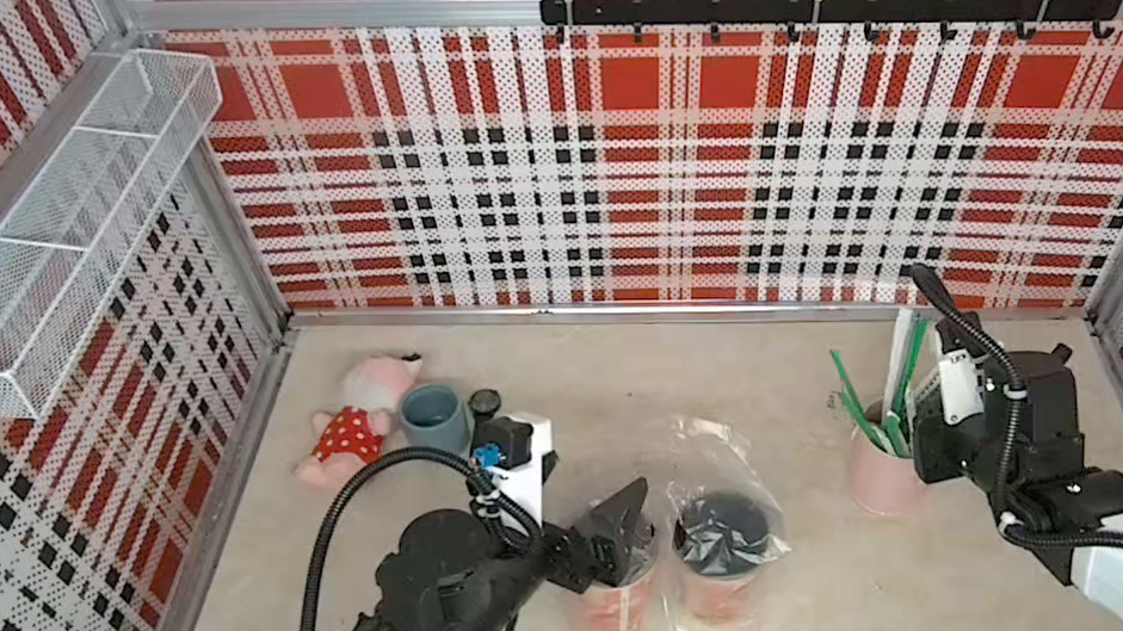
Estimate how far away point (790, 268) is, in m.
1.257
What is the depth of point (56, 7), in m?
0.836
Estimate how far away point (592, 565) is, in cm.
68.2
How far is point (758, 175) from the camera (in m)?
1.125
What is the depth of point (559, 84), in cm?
101.2
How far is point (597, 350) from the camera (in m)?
1.275
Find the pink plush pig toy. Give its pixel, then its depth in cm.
(347, 440), 102.0 cm
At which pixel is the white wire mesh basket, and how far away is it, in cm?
(57, 235), 77.5 cm
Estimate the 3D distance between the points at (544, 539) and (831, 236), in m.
0.720
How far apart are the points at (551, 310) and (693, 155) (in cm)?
32.5
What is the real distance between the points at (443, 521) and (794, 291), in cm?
81.6
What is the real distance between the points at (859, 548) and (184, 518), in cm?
80.6
